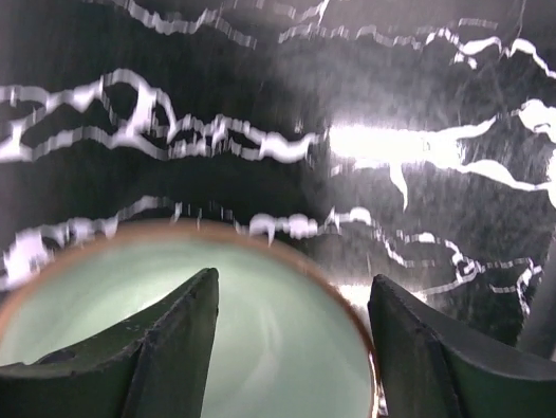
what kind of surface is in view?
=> glossy black with white marble-like veining
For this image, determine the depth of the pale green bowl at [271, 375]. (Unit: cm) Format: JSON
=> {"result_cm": 17.7}
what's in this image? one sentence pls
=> A close-up of a round pale green dish with a brownish rim, on a glossy black surface with white marble-like veins, with dark gripper fingers at the bottom edge.
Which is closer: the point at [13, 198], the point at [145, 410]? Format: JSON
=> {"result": "point at [145, 410]"}
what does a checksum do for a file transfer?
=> It lets you check that the data wasn't corrupted or changed along the way.
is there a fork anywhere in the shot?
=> No, there's no fork in view.
